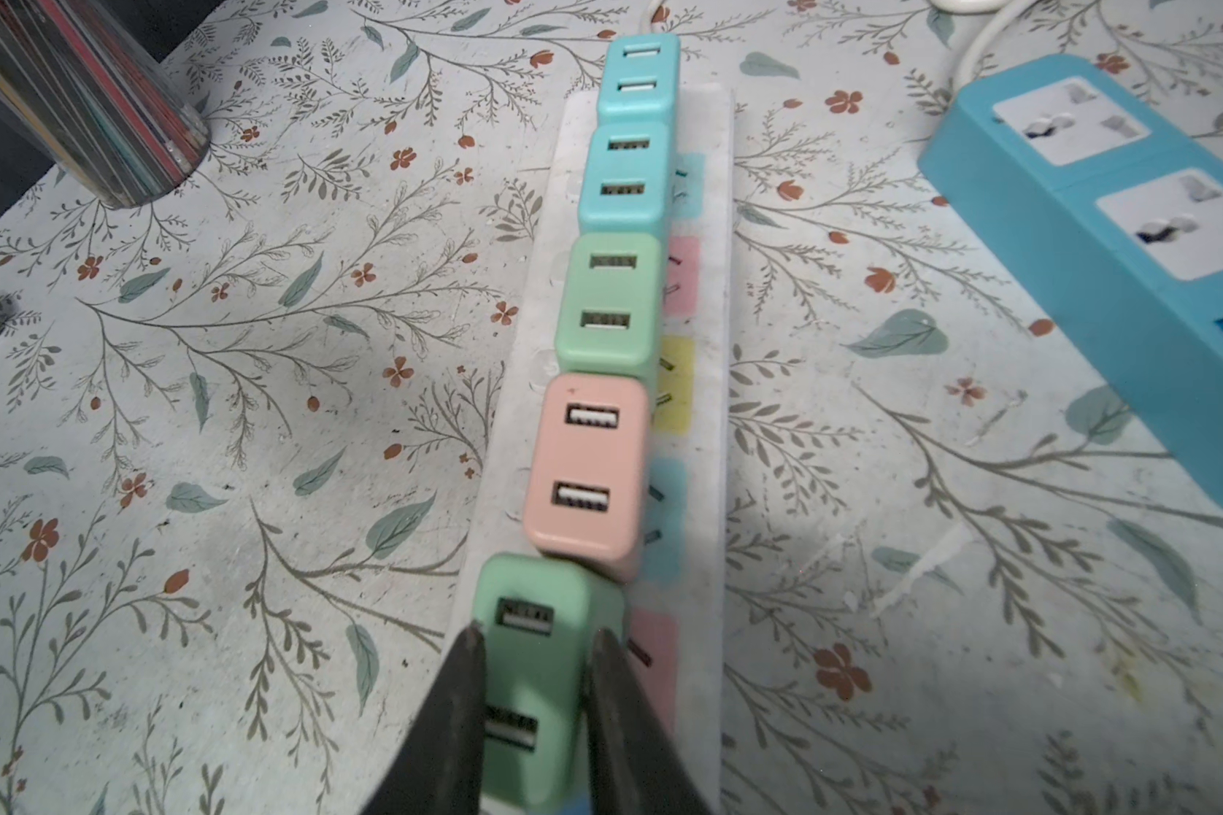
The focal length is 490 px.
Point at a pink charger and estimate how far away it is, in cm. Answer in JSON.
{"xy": [584, 470], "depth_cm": 11.0}
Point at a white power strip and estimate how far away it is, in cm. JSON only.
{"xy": [701, 434], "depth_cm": 15.5}
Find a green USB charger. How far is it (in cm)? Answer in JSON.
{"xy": [530, 676], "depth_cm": 9.1}
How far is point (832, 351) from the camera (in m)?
0.189
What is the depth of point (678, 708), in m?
0.125
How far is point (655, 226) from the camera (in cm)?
13.8
